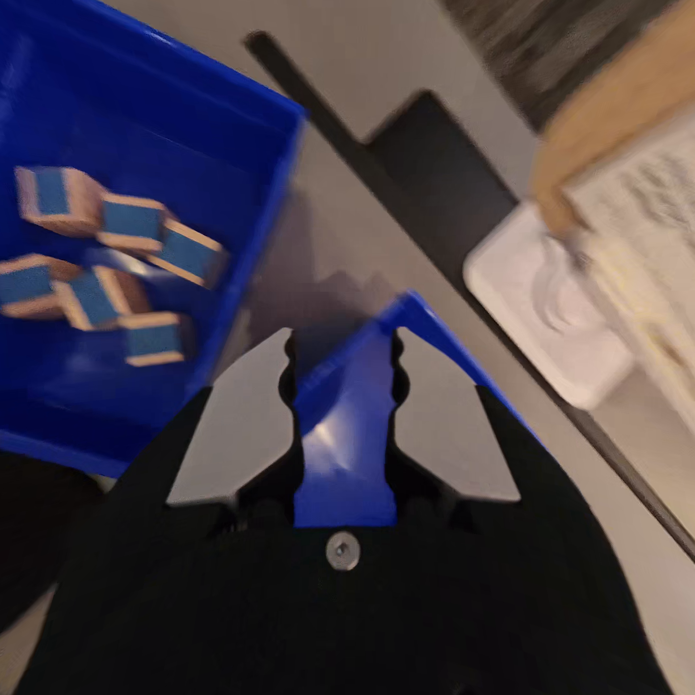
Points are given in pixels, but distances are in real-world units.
> Distance between the spot at (227, 113) and the spot at (644, 459) please
22.3in
> Distance between the spot at (655, 338) and the spot at (349, 161) please
11.2in
> Distance between the spot at (352, 64) and the spot at (603, 501) please
22.1in
> What's the camera's distance to the spot at (352, 64)?
11.2in
> The spot at (349, 161) and the spot at (584, 131): which one is nearer to the camera?
the spot at (584, 131)
> Give me the depth of the spot at (644, 459).
14.2in
